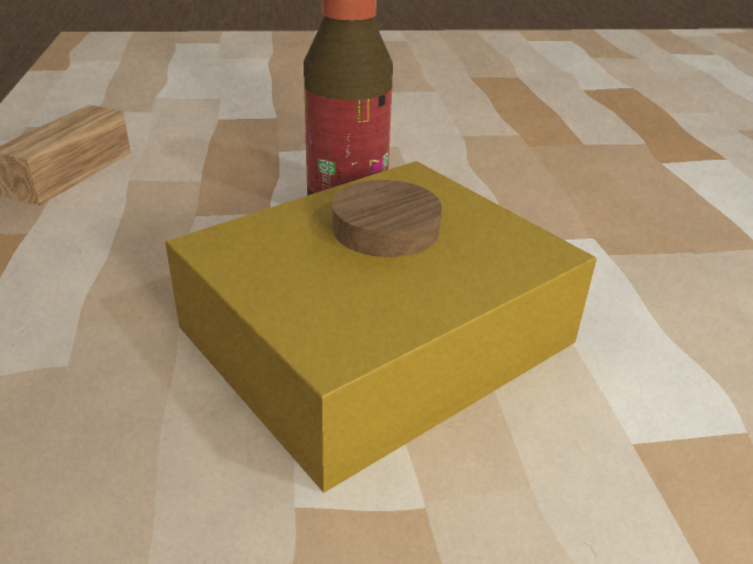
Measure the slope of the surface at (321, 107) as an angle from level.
90°

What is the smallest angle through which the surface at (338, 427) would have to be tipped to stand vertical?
0°

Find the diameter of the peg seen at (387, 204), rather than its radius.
2 inches

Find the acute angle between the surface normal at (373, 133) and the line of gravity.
90°

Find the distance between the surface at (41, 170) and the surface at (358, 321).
11 inches

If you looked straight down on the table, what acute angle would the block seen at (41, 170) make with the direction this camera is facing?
21°

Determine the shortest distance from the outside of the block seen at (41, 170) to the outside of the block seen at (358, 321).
6 inches

